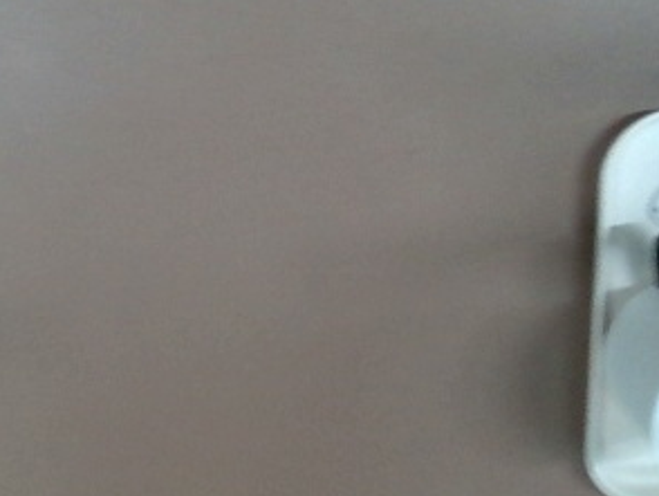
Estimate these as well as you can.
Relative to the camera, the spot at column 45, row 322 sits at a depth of 18.6 in.
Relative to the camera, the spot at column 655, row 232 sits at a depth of 18.9 in.
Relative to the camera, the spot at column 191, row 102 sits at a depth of 17.6 in.
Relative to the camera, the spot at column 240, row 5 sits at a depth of 17.2 in.
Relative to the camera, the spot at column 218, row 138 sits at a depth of 17.9 in.
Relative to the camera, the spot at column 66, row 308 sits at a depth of 18.5 in.
